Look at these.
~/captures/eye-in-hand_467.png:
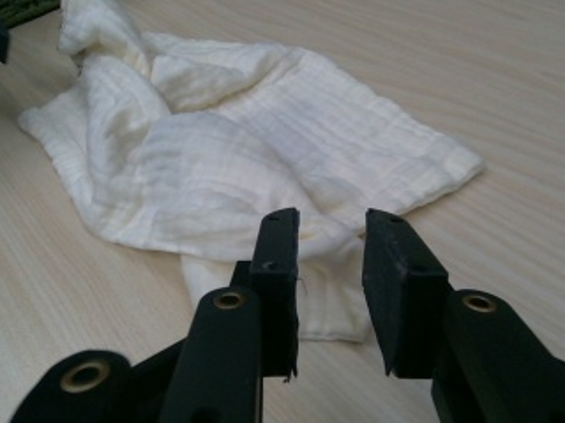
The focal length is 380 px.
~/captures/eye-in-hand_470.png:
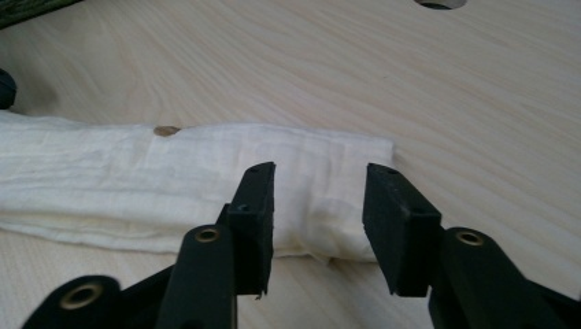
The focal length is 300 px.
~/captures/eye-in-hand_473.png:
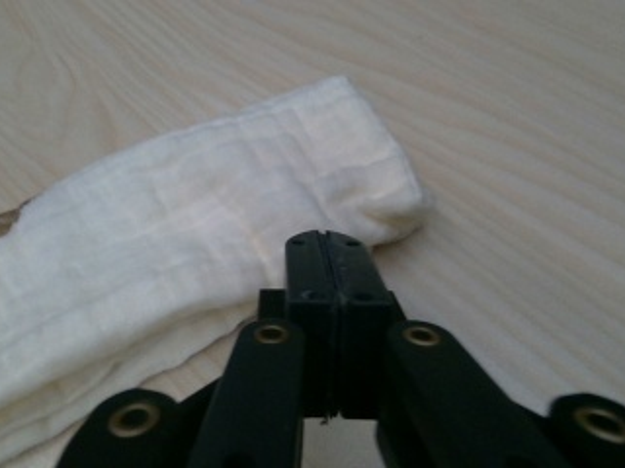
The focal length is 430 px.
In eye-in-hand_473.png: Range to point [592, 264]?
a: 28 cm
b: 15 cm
b
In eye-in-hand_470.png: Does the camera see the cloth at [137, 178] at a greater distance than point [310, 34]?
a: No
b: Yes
a
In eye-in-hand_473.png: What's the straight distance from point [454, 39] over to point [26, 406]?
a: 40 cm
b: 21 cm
b
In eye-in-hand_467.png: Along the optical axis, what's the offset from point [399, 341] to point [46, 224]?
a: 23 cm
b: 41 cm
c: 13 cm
c
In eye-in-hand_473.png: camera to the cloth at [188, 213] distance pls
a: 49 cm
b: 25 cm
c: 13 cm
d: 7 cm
c
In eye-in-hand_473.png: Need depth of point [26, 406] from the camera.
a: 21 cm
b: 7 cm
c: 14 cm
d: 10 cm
d
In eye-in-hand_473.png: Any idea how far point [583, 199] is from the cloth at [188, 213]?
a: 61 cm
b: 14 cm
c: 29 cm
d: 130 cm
b
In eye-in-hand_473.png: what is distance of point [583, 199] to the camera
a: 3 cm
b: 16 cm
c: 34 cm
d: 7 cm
b
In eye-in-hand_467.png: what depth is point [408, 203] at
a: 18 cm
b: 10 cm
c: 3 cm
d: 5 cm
a
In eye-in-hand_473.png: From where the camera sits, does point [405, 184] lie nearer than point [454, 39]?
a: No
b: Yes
b
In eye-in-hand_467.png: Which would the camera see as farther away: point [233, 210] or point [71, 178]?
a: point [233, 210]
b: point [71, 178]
b
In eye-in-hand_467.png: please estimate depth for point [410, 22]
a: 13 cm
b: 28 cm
b
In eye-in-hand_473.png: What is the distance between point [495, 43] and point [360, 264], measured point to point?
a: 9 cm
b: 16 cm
b
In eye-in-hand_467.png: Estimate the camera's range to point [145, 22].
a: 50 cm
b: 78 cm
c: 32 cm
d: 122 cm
c
